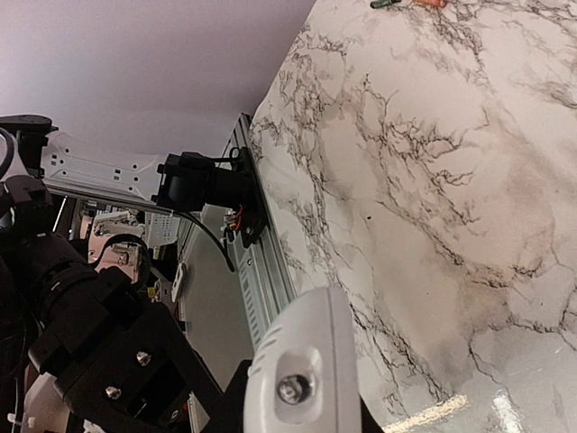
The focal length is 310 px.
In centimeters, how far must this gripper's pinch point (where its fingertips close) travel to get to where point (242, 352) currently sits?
38.0

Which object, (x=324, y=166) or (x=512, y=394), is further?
(x=324, y=166)

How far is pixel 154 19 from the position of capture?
0.457 meters

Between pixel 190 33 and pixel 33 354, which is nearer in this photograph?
pixel 33 354

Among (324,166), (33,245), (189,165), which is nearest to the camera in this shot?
(33,245)

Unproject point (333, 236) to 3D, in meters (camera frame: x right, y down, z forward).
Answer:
(0.051, 0.022, 0.304)

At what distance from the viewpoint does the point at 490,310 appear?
15.2cm

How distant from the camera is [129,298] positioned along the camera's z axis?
0.443 ft

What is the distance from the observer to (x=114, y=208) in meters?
1.222

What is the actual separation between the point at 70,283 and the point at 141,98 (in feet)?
1.746

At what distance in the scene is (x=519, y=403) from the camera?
0.382ft

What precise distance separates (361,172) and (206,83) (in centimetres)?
43.4

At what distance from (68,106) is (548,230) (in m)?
0.763

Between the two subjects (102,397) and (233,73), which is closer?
(102,397)

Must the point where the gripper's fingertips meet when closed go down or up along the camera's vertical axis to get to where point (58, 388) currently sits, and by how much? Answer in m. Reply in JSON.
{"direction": "down", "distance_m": 0.023}

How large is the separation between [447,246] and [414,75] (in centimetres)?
15.1

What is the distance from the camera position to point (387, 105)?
265 mm

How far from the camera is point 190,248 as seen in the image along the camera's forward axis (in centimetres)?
83.4

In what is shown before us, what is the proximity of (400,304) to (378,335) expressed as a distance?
0.110 feet

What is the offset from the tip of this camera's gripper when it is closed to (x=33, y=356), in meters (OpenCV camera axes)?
(-0.110, 0.011, 0.001)

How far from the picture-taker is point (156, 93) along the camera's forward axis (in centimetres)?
56.7

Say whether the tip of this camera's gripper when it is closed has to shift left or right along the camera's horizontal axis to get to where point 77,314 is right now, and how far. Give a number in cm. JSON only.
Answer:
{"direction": "left", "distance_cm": 9.4}

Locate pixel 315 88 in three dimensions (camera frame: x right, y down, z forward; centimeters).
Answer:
(4.4, -16.5, 38.6)

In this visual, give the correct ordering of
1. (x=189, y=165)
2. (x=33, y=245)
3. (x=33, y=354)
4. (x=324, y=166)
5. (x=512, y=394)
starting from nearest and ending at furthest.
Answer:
(x=33, y=354), (x=512, y=394), (x=33, y=245), (x=324, y=166), (x=189, y=165)

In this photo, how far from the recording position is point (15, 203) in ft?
0.535

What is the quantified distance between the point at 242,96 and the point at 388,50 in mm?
404

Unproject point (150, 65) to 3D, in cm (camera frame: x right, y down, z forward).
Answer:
(-25.5, -28.9, 52.0)
